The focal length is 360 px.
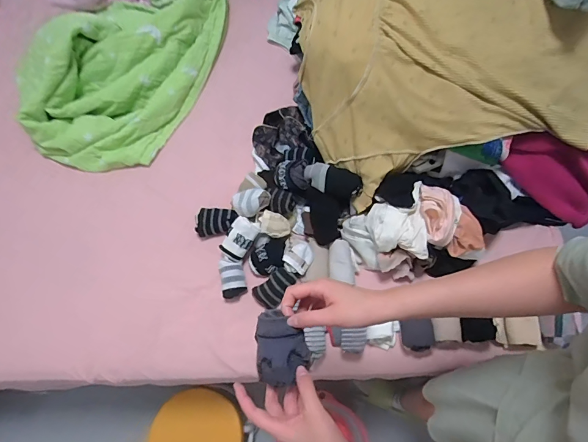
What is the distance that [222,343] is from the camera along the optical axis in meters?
0.764

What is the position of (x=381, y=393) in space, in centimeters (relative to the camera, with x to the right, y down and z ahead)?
(28.2, 55.8, 117.5)

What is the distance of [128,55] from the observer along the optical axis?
0.951 metres

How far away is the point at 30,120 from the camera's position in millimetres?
881

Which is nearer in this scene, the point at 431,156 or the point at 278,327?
the point at 278,327

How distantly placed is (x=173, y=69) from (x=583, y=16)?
88.1 centimetres

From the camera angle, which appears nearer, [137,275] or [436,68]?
[436,68]

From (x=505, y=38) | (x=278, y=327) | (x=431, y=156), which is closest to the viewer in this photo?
(x=278, y=327)

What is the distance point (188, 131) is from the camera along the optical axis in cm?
97.7

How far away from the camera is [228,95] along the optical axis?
1021 millimetres

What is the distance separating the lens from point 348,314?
1.334 ft

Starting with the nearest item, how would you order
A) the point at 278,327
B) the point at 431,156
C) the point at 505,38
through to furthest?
the point at 278,327 < the point at 505,38 < the point at 431,156

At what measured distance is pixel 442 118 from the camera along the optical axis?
0.665 metres

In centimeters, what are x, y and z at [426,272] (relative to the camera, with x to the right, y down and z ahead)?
(28.4, 11.0, 77.3)

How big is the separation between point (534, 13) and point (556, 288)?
0.501 metres

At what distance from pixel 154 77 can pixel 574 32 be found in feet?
2.981

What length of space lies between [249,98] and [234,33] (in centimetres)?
21.8

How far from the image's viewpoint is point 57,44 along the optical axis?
869 millimetres

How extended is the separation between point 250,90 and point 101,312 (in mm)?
682

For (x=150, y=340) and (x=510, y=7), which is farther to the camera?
(x=150, y=340)

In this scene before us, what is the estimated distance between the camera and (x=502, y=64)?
2.045ft

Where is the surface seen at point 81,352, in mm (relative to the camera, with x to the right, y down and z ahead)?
(-440, 272, 751)

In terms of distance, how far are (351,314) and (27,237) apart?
30.35 inches
